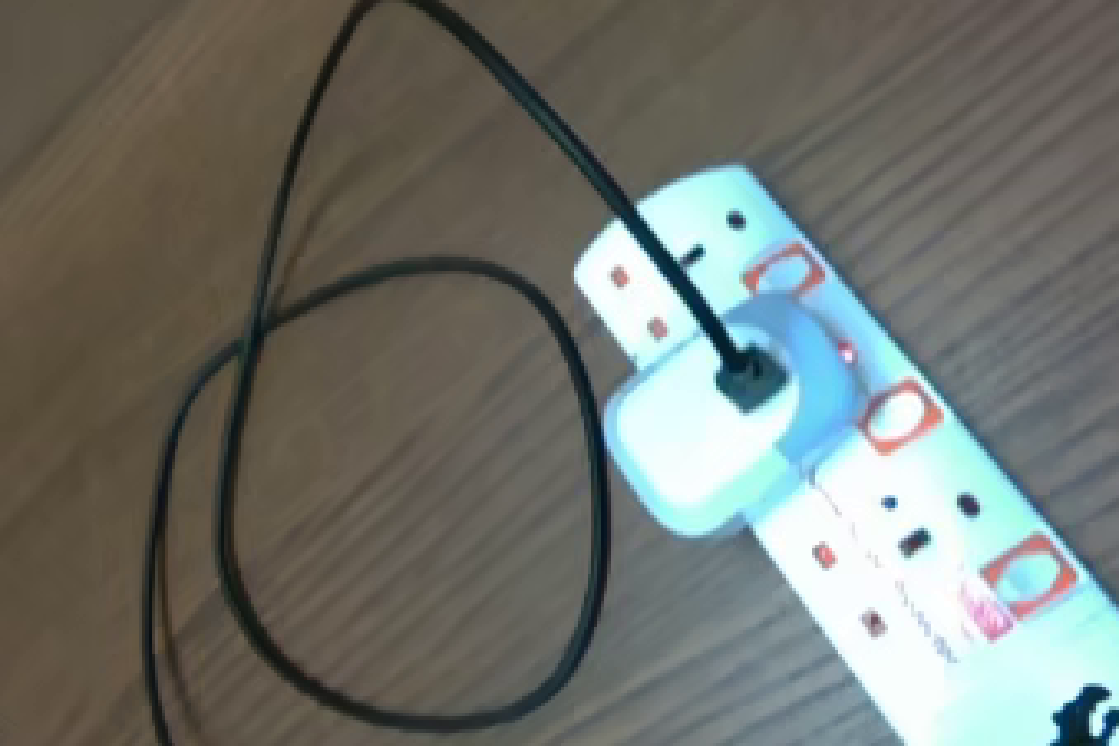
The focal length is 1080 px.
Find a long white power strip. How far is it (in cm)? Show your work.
Location: (972, 622)
Edges: (771, 553), (958, 417)
Size in pixels = √((958 − 771)² + (553 − 417)²) = 231 px
Physical size ≈ 6.4 cm
Distance = focal length × physical size / size in pixels = 1080 × 6.4 / 231 = 29.9 cm
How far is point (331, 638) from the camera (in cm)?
40.6
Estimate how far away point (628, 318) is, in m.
0.342
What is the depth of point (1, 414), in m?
0.515
